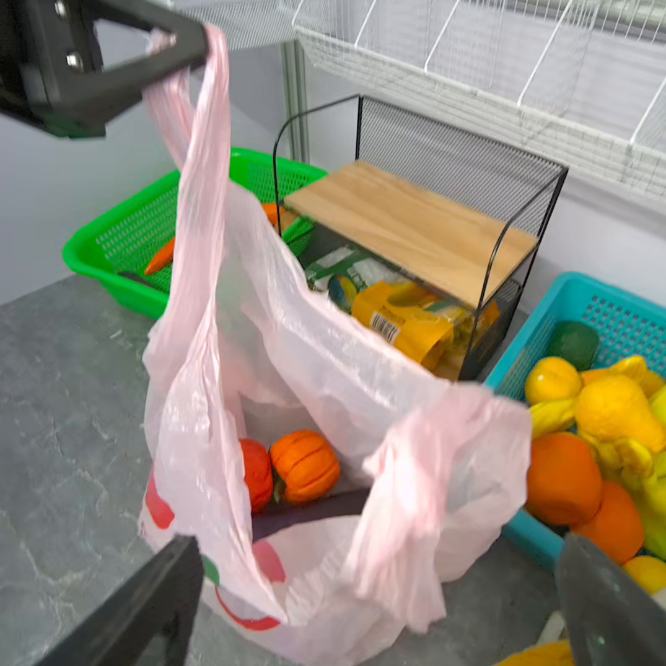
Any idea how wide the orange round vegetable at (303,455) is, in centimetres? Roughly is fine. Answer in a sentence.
A gripper closing on the orange round vegetable at (303,455) needs an opening of about 6 cm.
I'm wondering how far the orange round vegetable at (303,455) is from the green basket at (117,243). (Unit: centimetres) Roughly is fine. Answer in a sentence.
Taking depth into account, the green basket at (117,243) and the orange round vegetable at (303,455) are 45 cm apart.
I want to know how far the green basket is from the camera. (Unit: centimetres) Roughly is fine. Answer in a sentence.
The camera is separated from the green basket by 62 cm.
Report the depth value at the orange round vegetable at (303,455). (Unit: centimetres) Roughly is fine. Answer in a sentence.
The camera is separated from the orange round vegetable at (303,455) by 40 cm.
